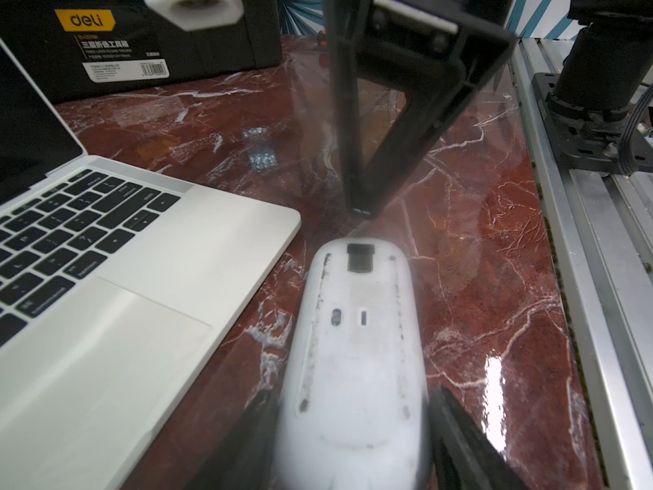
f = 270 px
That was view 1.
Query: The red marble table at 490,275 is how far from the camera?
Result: Looking through the camera, the red marble table at 490,275 is about 6.0 inches away.
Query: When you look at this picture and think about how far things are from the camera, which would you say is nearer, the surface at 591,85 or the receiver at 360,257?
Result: Looking at the surface at 591,85 and the receiver at 360,257, what sits nearer the lens is the receiver at 360,257.
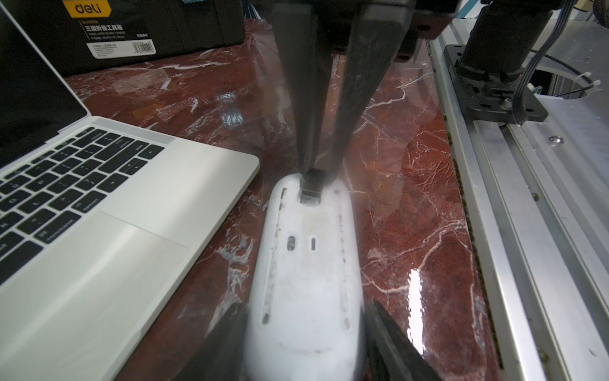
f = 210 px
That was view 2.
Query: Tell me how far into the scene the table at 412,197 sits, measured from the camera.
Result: The range from the camera to the table at 412,197 is 6.3 inches.
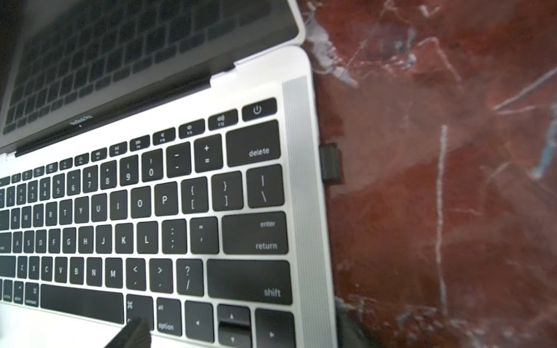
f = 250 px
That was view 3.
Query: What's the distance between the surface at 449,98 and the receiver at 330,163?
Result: The Euclidean distance from the surface at 449,98 to the receiver at 330,163 measures 1.8 inches.
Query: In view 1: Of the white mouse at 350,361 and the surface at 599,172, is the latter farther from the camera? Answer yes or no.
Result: Yes.
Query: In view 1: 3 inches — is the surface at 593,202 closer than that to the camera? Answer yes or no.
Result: No.
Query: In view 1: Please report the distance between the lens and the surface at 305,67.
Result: The z-distance from the camera to the surface at 305,67 is 16.4 inches.
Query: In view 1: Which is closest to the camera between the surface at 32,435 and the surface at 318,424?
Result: Comparing how far the surface at 32,435 and the surface at 318,424 are from the camera, the nearer is the surface at 318,424.
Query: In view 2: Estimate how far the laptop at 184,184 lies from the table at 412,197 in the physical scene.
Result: The actual distance between the table at 412,197 and the laptop at 184,184 is close to 6.8 inches.
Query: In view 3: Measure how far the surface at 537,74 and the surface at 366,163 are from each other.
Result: The actual distance between the surface at 537,74 and the surface at 366,163 is close to 2.1 inches.
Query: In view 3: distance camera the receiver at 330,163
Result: The range from the camera to the receiver at 330,163 is 4.0 inches.
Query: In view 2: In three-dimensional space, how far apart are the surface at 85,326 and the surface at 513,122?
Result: The estimated distance from the surface at 513,122 to the surface at 85,326 is 14.0 inches.
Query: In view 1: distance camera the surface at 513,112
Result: From the look of it, the surface at 513,112 is 11.0 inches from the camera.
